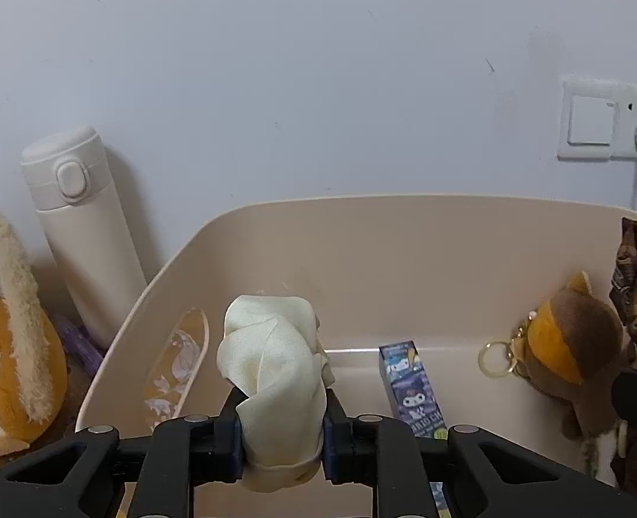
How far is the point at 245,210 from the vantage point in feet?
0.858

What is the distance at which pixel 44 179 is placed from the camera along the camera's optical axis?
0.828ft

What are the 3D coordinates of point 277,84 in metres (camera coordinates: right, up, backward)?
(-0.030, 0.137, -0.325)

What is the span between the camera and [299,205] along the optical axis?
0.263m

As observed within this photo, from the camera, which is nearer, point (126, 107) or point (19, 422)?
point (19, 422)

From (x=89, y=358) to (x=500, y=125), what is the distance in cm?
41.4

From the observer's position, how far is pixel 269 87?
1.065 ft

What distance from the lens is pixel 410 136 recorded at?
14.46 inches

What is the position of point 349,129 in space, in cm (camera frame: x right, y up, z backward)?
(2.7, 10.8, -35.4)

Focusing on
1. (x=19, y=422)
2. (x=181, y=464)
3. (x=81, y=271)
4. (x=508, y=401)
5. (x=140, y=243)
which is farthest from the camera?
(x=140, y=243)

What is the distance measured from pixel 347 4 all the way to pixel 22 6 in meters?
0.255

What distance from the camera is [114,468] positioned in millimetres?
80

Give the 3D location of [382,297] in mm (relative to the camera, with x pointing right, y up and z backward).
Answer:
(43, -25, -291)

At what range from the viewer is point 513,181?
1.343ft

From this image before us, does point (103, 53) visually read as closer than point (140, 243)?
Yes

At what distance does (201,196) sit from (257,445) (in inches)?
10.94

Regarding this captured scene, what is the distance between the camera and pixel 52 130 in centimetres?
29.8

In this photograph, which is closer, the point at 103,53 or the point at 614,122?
the point at 103,53

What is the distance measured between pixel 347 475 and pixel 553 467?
0.049m

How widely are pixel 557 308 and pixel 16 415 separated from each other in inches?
12.92

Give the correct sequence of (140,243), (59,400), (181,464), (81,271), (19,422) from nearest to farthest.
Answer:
(181,464) < (19,422) < (59,400) < (81,271) < (140,243)

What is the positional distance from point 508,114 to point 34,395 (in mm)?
438

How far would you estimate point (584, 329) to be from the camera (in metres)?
0.221
